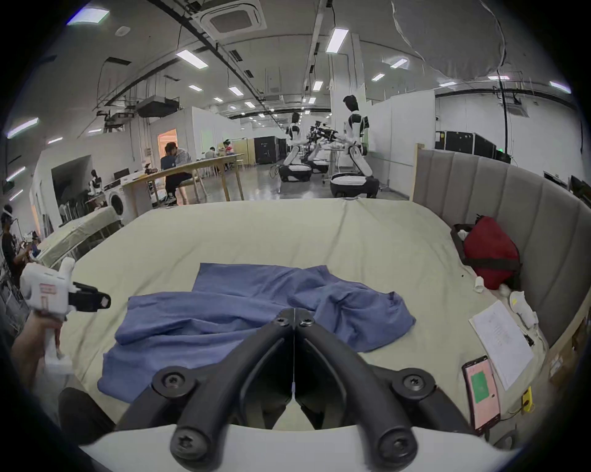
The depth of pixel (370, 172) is 228.4 cm.
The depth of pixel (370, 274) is 41.8 cm.
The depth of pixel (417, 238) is 54.9 cm.
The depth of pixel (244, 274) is 42.4 cm.
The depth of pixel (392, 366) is 20.7 cm.
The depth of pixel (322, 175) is 442.3 cm.
